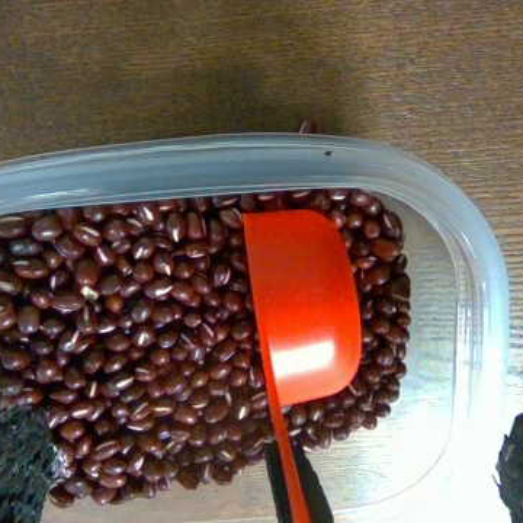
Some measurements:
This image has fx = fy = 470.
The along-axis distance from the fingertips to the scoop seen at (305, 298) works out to 4.0 cm.
